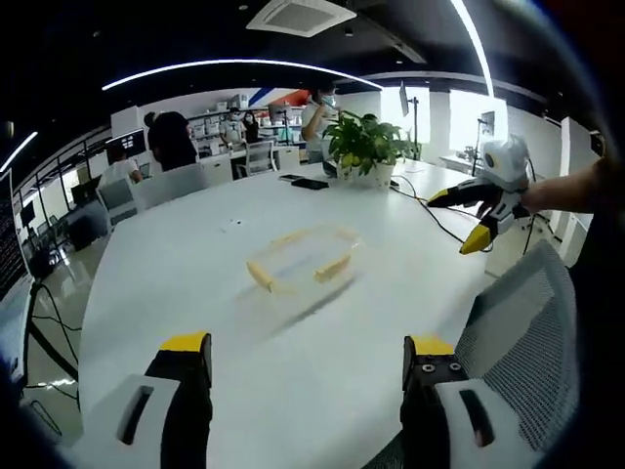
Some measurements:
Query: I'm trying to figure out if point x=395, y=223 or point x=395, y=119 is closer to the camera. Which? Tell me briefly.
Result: point x=395, y=223
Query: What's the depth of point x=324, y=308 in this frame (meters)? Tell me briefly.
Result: Close to 0.30 m.
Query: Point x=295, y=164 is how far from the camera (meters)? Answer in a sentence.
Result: The depth is 3.53 m.
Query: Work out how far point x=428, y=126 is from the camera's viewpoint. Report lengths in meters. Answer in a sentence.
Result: It's about 3.90 m away.
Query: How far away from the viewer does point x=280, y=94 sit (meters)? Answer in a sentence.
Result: I'd say 5.11 m.
